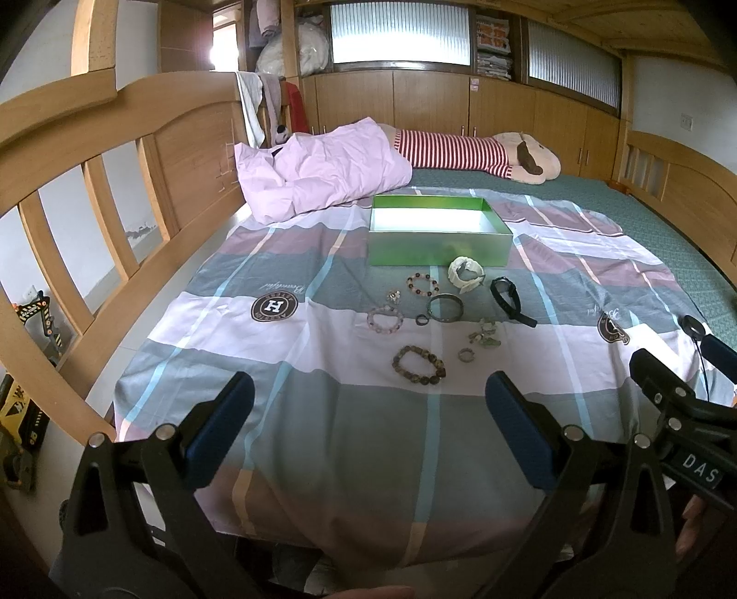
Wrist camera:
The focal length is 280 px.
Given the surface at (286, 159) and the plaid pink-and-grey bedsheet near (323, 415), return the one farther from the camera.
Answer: The surface at (286, 159).
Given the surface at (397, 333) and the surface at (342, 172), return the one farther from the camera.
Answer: The surface at (342, 172).
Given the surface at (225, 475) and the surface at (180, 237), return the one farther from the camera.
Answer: The surface at (180, 237).
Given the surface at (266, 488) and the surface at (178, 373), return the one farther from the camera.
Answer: The surface at (178, 373).
